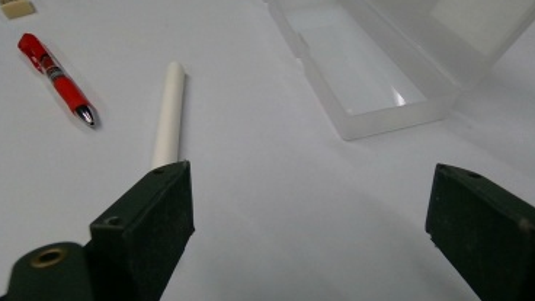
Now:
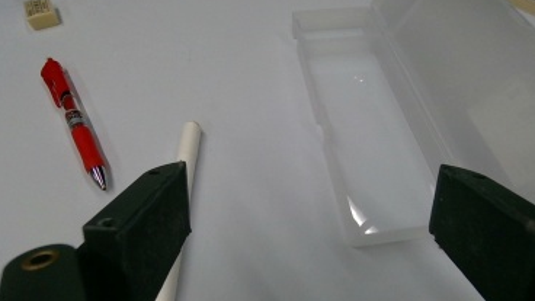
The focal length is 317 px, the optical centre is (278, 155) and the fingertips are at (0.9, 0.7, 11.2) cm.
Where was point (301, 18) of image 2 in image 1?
out of view
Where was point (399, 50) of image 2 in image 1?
out of view
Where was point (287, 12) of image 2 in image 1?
out of view
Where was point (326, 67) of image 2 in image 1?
[299, 17]
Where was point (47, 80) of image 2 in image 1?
[25, 50]
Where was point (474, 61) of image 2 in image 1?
out of view
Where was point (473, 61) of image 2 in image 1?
out of view
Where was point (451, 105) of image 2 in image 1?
[417, 16]
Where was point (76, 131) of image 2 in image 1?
[57, 82]
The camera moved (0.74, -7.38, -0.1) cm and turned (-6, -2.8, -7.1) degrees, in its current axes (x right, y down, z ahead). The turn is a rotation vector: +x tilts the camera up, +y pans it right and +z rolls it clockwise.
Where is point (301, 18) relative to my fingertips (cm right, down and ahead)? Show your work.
Same point in image 1: out of view, so can't triangulate
Estimated depth ≈ 29.7 cm
Right of the camera = (x - centre x) * depth / focal length = (301 - 278) * 29.7 / 317 = 2.2 cm
Down from the camera = (y - centre y) * depth / focal length = (18 - 155) * 29.7 / 317 = -12.8 cm
From the fingertips = (right, down, depth) - fingertips = (2.2, -12.8, 29.7) - (0.9, 0.7, 11.2) = (1.3, -13.5, 18.5) cm
Between the fingers? no
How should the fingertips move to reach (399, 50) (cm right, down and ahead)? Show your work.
Same point in image 1: out of view, so can't triangulate
Estimated depth ≈ 26.1 cm
Right of the camera = (x - centre x) * depth / focal length = (399 - 278) * 26.1 / 317 = 10.0 cm
Down from the camera = (y - centre y) * depth / focal length = (50 - 155) * 26.1 / 317 = -8.6 cm
From the fingertips = (right, down, depth) - fingertips = (10.0, -8.6, 26.1) - (0.9, 0.7, 11.2) = (9.1, -9.3, 14.9) cm
Between the fingers? no
